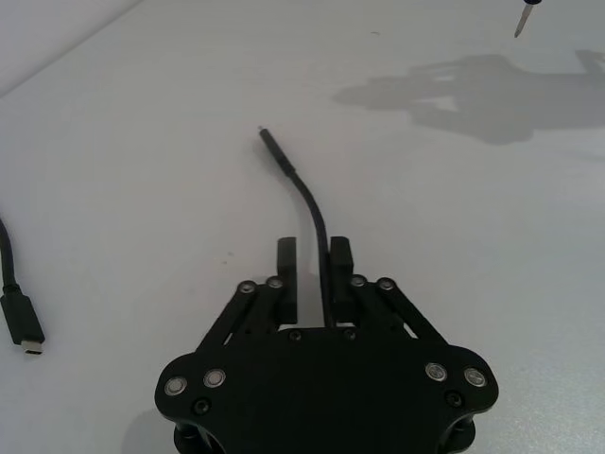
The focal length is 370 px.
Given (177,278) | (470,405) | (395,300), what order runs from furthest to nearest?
1. (177,278)
2. (395,300)
3. (470,405)

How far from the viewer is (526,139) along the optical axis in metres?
0.232

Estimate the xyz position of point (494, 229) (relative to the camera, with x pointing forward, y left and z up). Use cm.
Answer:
(19.9, -10.4, 0.0)

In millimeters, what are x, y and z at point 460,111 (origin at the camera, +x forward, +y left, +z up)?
(252, -109, 80)

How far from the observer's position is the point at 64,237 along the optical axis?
22.5 cm

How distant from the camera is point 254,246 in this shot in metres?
0.207

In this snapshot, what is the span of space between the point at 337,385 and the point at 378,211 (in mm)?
130

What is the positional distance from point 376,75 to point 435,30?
80 mm

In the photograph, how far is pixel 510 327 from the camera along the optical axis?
169 mm

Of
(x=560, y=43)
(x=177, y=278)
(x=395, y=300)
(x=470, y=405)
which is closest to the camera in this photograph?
(x=470, y=405)

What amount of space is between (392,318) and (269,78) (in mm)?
228

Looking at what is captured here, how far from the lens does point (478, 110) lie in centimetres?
25.1

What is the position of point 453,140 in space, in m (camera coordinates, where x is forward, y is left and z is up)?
(0.237, -0.097, 0.056)

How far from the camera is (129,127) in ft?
0.913

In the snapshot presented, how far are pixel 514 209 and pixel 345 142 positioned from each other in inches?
4.27

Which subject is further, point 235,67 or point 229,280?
point 235,67

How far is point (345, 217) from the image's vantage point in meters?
0.212

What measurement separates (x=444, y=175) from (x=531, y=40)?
167 mm

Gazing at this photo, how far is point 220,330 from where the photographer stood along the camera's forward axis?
0.438 feet

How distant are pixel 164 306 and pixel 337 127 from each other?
0.159 metres

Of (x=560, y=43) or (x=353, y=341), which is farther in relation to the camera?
(x=560, y=43)

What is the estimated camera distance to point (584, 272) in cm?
18.0

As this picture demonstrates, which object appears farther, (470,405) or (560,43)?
(560,43)
